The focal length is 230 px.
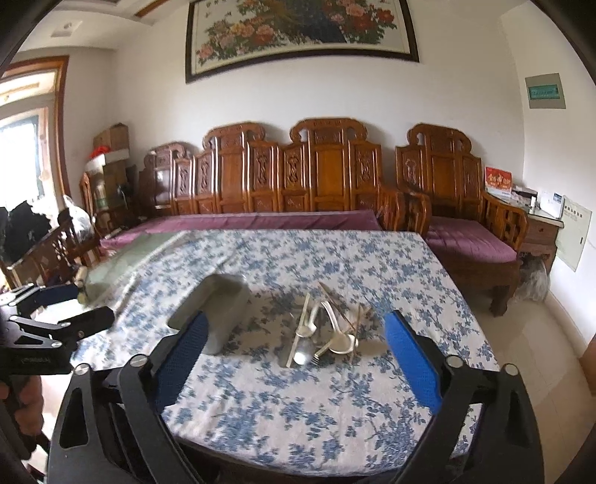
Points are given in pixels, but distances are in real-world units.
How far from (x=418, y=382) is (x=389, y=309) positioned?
1.444ft

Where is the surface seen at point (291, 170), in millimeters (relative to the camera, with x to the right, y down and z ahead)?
(-37, -550, 1489)

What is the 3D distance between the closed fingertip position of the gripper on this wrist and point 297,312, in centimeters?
37.8

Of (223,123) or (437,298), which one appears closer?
(437,298)

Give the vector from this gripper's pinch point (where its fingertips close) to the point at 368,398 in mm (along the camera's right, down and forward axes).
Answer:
(111, 192, 161)

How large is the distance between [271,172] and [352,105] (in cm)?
73.8

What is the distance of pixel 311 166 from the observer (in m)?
1.45

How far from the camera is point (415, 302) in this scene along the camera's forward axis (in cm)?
48.1

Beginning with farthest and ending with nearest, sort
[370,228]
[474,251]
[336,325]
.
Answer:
1. [370,228]
2. [474,251]
3. [336,325]

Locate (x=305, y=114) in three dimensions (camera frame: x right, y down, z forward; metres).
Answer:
(0.063, -0.949, 1.383)

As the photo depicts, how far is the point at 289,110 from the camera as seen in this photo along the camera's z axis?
54.73 inches

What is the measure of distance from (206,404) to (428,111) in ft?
6.06

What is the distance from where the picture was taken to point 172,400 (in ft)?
0.21

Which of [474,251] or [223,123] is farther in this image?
[223,123]

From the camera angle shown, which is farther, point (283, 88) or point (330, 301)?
point (283, 88)

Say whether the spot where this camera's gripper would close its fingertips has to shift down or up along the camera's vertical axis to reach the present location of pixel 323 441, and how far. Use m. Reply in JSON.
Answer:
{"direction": "down", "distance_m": 0.224}

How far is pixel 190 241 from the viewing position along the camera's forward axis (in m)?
0.89

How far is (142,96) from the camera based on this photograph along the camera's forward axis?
1.44m

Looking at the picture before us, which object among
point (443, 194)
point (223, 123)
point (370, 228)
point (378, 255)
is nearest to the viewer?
point (378, 255)

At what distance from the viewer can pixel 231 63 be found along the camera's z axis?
1.26 metres

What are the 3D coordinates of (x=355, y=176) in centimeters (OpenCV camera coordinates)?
(38.9, -49.3, 141.4)

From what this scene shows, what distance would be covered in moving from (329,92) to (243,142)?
707 millimetres

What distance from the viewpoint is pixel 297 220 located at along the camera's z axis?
4.452 feet

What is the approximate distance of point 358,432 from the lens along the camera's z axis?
241 mm

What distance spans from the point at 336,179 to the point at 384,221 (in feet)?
1.45

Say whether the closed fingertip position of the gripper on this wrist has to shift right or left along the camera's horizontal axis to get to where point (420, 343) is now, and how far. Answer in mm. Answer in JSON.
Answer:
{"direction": "right", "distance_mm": 51}

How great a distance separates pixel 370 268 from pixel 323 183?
3.186ft
